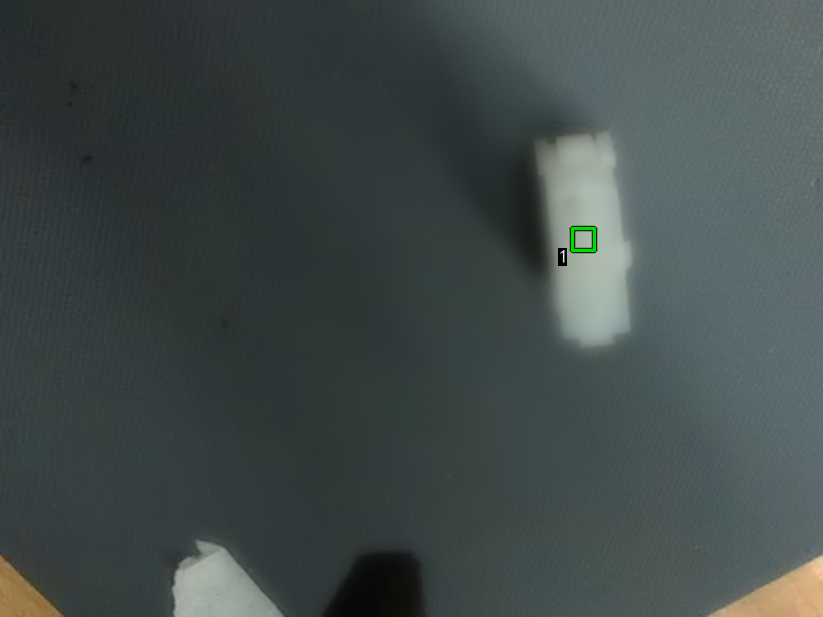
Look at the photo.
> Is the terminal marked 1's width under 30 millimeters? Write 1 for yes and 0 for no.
1
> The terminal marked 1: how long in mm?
30
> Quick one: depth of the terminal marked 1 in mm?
166
